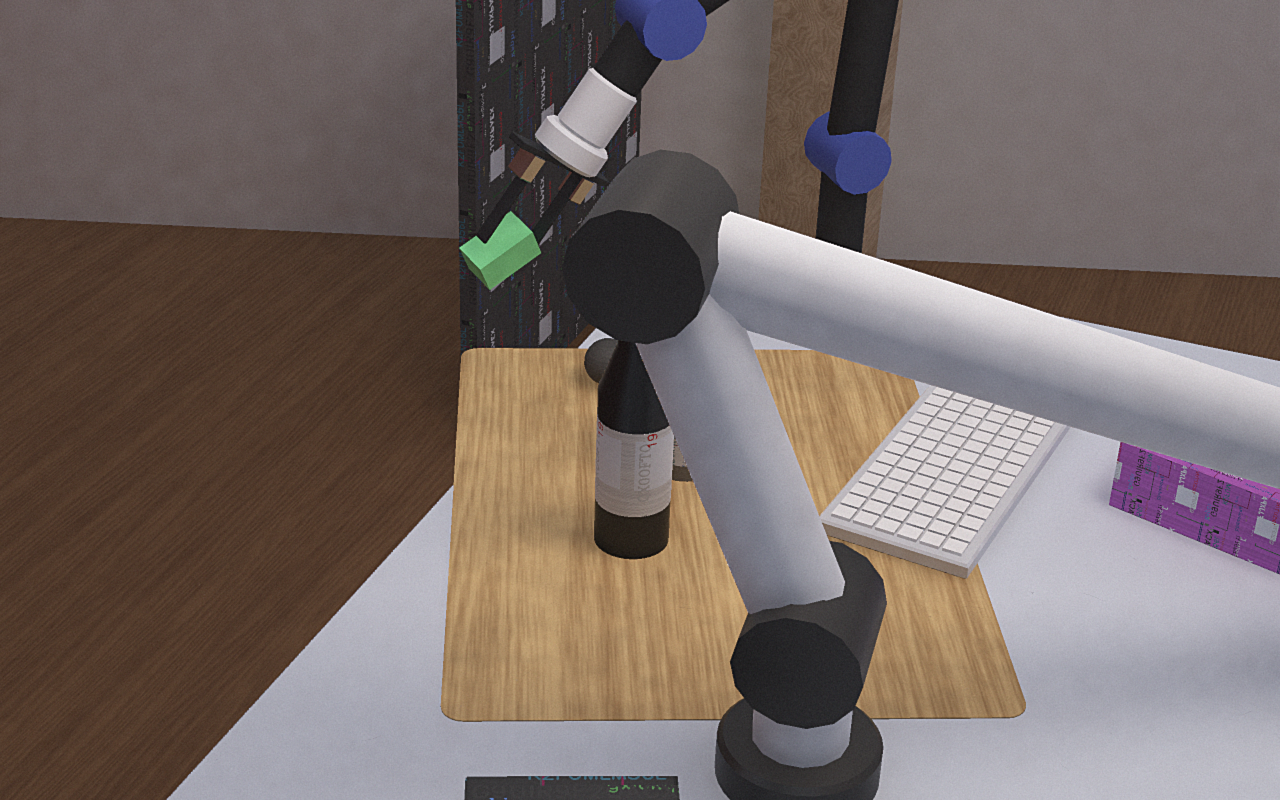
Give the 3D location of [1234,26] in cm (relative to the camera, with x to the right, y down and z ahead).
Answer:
(118.8, -74.7, 390.8)

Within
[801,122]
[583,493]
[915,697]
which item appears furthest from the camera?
[801,122]

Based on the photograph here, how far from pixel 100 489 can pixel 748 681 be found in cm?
229.5

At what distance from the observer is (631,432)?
1.482 m

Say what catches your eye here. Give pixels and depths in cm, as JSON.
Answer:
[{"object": "keyboard", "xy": [943, 481], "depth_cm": 162.6}]

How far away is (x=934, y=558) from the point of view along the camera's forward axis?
1.535 meters

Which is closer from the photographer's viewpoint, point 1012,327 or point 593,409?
point 1012,327

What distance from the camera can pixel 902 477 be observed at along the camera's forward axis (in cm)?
162.7

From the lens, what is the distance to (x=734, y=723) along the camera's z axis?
131.8cm

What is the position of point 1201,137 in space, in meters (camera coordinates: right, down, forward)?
(1.157, -0.541, 4.029)

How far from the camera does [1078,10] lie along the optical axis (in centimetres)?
390.4

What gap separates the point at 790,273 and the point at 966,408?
617mm

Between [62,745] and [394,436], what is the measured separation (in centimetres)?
93.6

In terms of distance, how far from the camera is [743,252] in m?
1.148

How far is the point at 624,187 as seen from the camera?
1140mm

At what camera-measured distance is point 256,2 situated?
3960 millimetres

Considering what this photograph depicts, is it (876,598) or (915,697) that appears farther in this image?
(915,697)

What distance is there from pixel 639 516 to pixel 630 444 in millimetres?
66
